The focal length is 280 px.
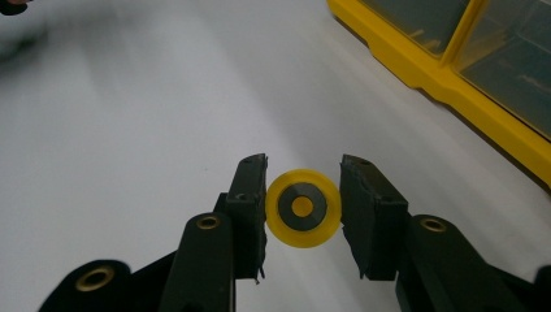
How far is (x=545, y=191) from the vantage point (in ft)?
0.567

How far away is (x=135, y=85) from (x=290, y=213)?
0.240 metres

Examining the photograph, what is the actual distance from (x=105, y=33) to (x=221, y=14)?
0.133 m

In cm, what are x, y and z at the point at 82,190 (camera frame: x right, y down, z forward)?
(-14.6, 2.6, 21.3)

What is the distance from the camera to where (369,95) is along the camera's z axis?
0.228 m

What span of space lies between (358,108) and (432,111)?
0.055 meters

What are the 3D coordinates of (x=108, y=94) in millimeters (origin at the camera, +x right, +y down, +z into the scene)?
(-157, -58, 264)

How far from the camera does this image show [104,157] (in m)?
0.226

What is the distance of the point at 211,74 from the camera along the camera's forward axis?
0.262m

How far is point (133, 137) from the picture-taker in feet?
0.766

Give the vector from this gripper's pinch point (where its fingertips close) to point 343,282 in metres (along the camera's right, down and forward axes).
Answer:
(0.030, 0.066, 0.048)

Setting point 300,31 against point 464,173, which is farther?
point 300,31

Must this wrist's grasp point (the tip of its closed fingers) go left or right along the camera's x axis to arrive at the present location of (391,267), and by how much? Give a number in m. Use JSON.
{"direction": "right", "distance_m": 0.020}

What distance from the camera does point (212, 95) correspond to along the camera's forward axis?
24.8 cm

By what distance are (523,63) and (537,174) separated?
6.7 cm

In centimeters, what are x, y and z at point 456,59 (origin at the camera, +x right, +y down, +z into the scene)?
(12.5, -6.7, 19.3)

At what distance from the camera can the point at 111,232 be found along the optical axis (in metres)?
0.193

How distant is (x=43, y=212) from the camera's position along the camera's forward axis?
20.7 cm

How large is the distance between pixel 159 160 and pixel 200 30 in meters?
0.160

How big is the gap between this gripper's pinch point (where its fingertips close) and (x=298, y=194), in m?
0.024

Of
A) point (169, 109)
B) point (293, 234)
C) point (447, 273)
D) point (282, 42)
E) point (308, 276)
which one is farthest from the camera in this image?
point (282, 42)

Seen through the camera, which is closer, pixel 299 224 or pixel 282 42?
pixel 299 224

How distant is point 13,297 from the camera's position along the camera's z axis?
17.8cm

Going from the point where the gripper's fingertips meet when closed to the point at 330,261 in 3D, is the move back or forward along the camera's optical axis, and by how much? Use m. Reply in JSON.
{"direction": "forward", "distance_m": 0.054}

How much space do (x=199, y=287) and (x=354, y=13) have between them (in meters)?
0.262

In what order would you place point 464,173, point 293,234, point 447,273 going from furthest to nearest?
point 464,173 → point 293,234 → point 447,273

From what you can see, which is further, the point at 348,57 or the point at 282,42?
the point at 282,42
